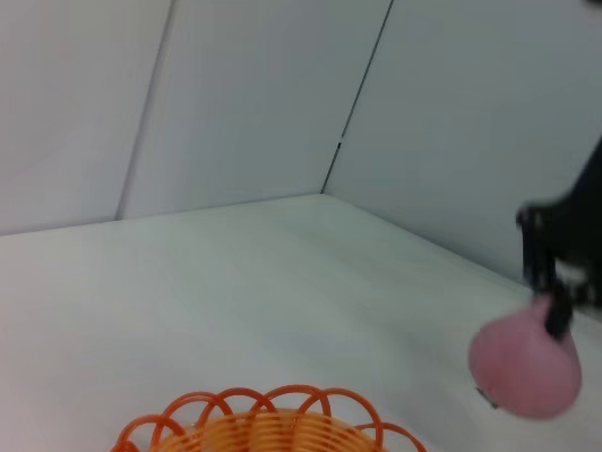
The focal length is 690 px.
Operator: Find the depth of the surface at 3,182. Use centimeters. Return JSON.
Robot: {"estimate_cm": 48.9}
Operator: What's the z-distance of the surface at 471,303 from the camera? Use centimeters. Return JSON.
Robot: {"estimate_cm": 71.1}
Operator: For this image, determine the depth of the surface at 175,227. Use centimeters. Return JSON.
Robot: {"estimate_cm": 63.8}
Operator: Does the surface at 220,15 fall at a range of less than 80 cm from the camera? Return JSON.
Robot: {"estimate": true}
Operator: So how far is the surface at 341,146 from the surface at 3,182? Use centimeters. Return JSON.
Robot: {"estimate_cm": 50.7}
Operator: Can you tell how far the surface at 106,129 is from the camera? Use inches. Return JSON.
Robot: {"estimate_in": 21.6}
